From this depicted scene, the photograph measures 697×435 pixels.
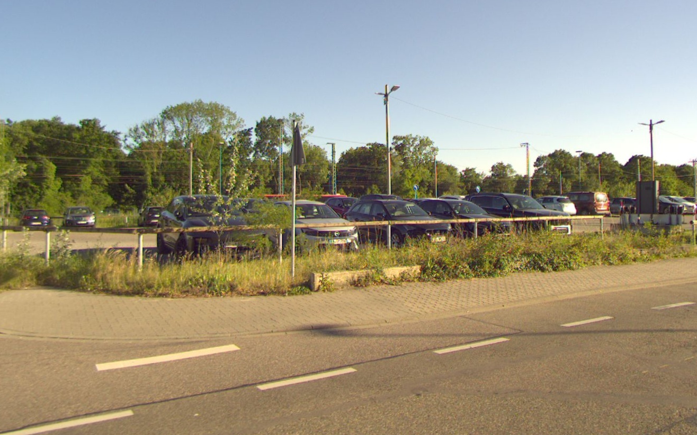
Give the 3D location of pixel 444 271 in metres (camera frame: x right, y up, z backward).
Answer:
(1.84, -0.99, -10.08)

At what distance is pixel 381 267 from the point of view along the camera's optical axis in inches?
379

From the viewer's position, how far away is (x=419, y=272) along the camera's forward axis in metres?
10.0

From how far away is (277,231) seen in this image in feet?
39.0

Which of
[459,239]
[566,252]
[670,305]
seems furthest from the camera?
[459,239]

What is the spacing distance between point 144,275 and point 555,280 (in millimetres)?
7165

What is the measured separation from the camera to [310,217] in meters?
12.3

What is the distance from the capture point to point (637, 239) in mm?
14318

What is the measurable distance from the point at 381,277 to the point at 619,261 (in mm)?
5906

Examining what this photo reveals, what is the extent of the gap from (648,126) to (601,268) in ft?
149

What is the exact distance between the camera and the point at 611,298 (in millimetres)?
7701

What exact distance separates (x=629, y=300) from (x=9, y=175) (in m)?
27.7

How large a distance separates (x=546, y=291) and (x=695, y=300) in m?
1.98

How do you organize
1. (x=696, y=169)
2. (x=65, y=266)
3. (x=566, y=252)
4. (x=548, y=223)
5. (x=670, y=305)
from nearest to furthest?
1. (x=670, y=305)
2. (x=65, y=266)
3. (x=566, y=252)
4. (x=548, y=223)
5. (x=696, y=169)

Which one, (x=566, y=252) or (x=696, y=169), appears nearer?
(x=566, y=252)

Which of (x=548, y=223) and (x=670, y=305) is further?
(x=548, y=223)

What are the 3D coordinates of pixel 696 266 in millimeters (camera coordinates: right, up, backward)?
(7462, -1001, -11293)

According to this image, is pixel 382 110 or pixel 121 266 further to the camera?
pixel 382 110

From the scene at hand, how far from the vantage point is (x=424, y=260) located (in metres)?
10.2

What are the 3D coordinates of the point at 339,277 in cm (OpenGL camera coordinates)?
(-16, -101, -926)

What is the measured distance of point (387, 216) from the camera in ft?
43.9

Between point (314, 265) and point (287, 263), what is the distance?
533 millimetres

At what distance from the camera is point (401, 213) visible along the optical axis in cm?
1343
